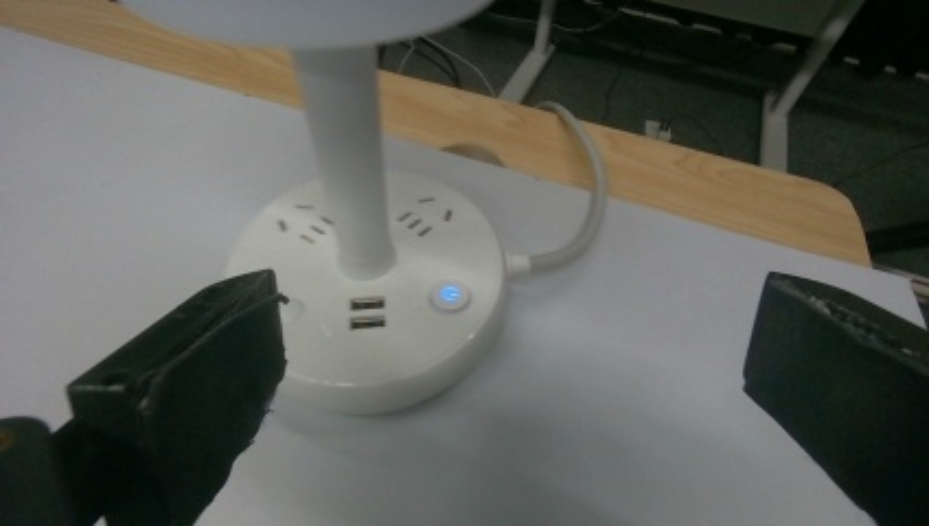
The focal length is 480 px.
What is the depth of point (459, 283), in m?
0.194
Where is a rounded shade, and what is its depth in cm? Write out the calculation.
Pixel: (299, 25)
Endpoints: (158, 24), (454, 24)
Apparent span = 454 - 158 = 296 px
True span ≈ 5.6 cm
Depth = focal length · true span / apparent span = 480 · 5.6 / 296 = 9.1 cm
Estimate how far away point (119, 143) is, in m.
0.279
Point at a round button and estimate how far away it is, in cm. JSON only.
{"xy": [450, 296], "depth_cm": 19.0}
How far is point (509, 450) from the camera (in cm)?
18.4
